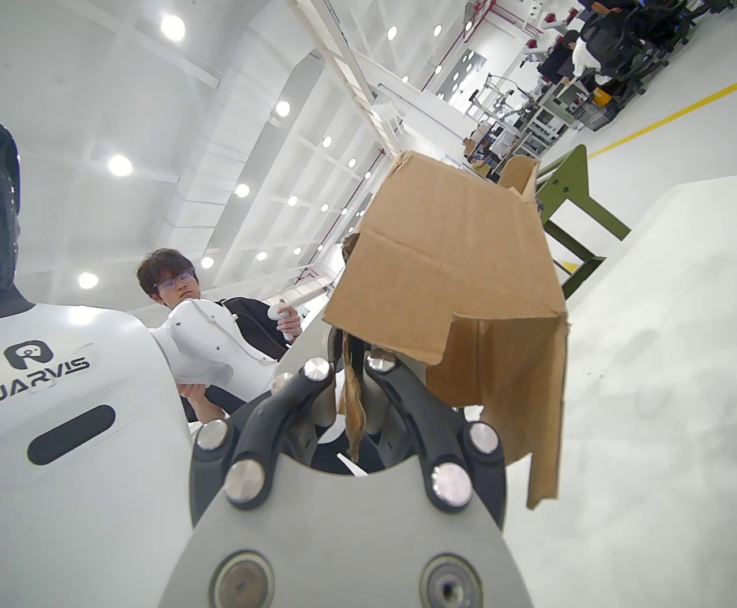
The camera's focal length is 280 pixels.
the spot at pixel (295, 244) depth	587.1 cm
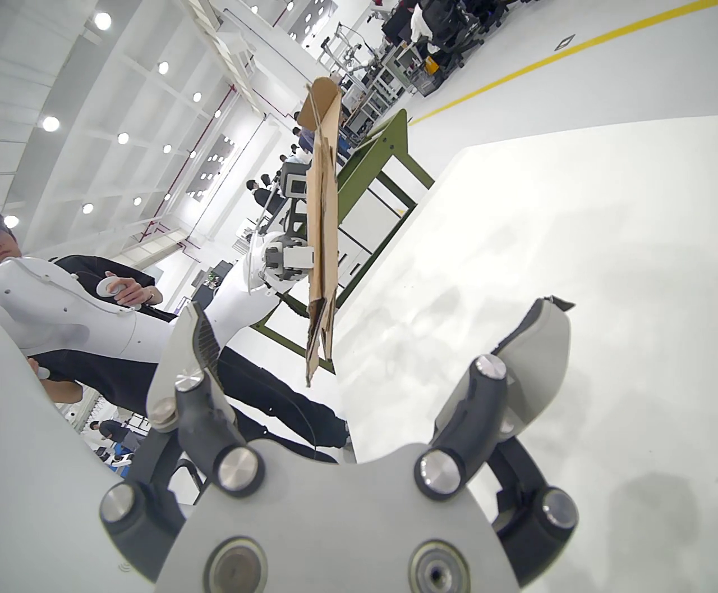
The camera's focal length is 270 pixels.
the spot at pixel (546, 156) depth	40.3 cm
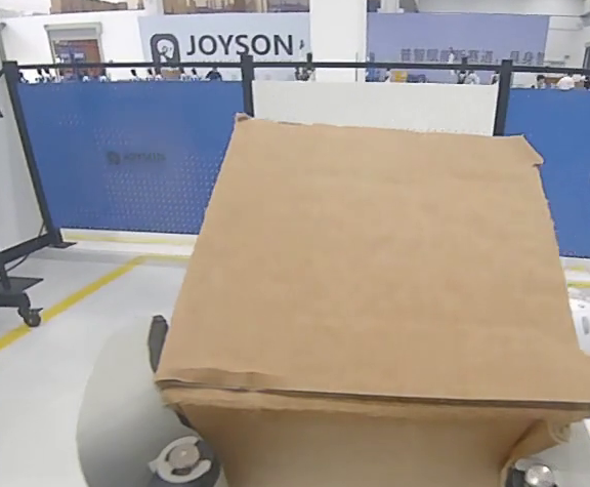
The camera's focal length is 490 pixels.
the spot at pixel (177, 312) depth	9.8 cm
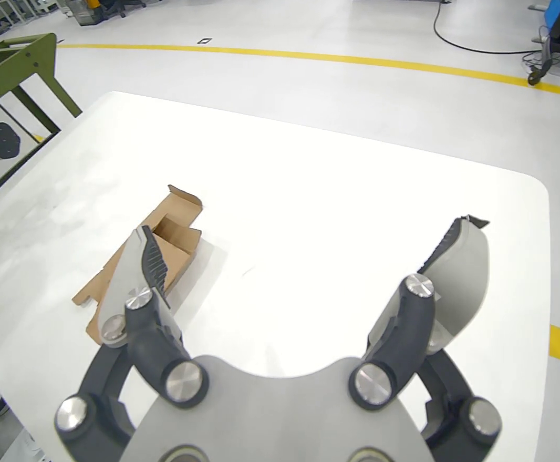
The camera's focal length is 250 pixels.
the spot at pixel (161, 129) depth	54.8 cm
